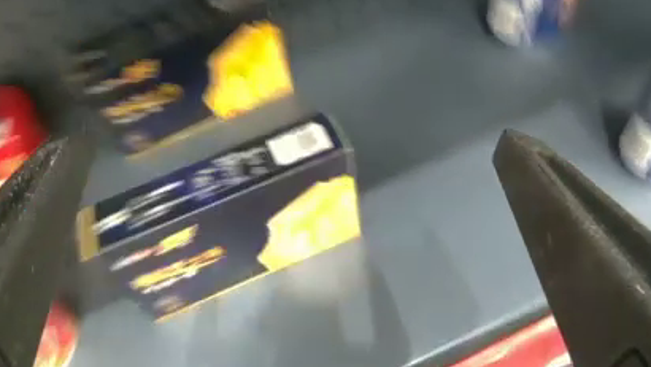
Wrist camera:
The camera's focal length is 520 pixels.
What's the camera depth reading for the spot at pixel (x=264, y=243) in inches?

Relative to the camera, the spot at pixel (x=264, y=243) sits at a depth of 13.2 in.

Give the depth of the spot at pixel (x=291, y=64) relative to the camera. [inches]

The spot at pixel (x=291, y=64) has a depth from the camera of 19.3 in.

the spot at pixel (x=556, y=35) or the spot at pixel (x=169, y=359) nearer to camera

Looking at the spot at pixel (x=556, y=35) and the spot at pixel (x=169, y=359), what sits nearer the lens is the spot at pixel (x=169, y=359).

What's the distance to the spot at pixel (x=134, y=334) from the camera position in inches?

The distance from the camera to the spot at pixel (x=134, y=334) comes out to 14.0 in.

